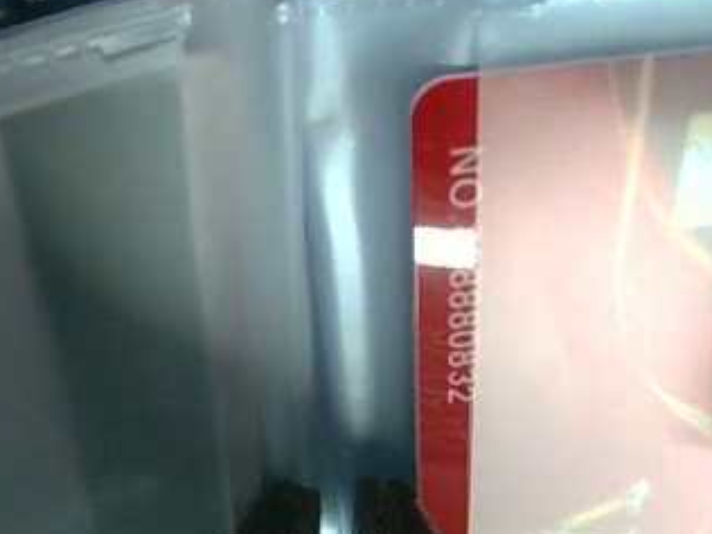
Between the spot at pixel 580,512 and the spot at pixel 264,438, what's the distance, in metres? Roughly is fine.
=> Going straight from the spot at pixel 580,512 to the spot at pixel 264,438 covers 0.04 m.
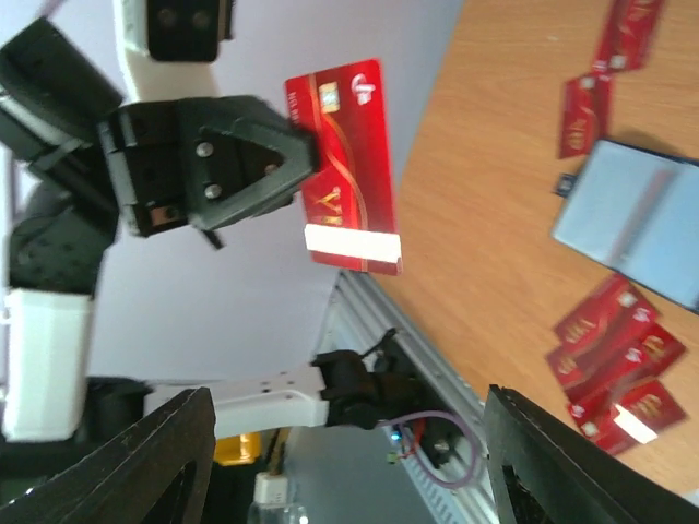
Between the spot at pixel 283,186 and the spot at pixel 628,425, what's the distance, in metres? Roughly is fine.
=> Going straight from the spot at pixel 283,186 to the spot at pixel 628,425 covers 0.35 m.
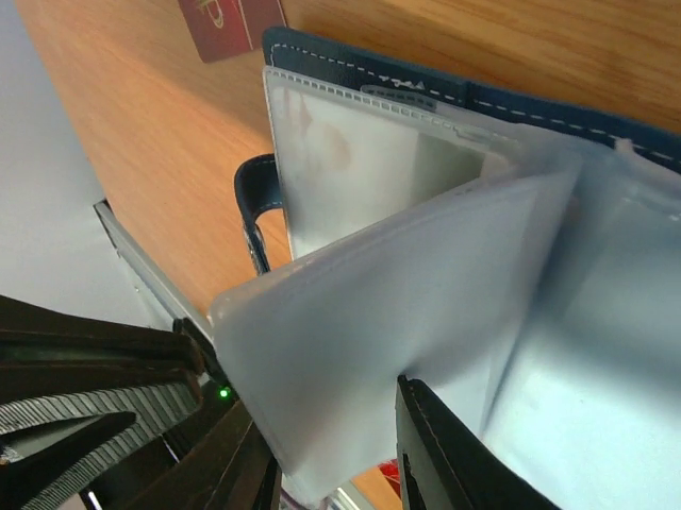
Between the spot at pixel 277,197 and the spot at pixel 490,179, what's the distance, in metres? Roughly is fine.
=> Going straight from the spot at pixel 277,197 to the spot at pixel 490,179 covers 0.08 m.
